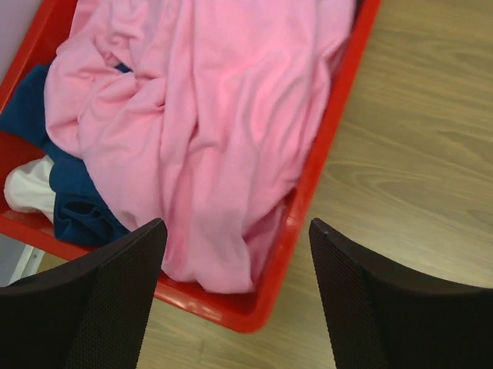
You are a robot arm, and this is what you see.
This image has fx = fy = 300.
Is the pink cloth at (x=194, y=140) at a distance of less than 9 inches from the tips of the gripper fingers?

yes

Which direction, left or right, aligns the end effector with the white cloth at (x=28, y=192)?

left

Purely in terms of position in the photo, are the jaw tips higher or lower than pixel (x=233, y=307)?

higher

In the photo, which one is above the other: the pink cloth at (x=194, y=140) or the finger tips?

the pink cloth at (x=194, y=140)

